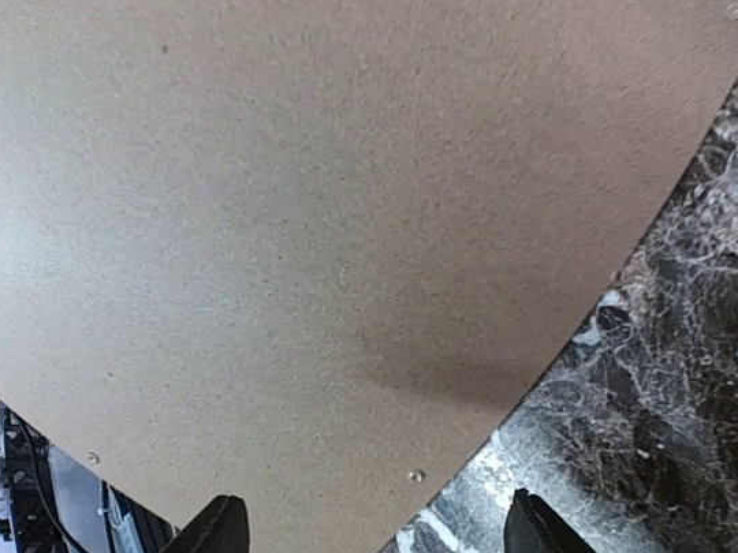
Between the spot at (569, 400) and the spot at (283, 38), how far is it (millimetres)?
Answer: 128mm.
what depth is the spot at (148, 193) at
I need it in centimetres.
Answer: 13.9cm.
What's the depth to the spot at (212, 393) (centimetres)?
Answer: 15.2cm.
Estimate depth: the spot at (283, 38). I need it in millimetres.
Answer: 120mm.
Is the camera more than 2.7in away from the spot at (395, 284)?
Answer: Yes.
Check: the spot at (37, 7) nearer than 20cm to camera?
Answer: Yes.
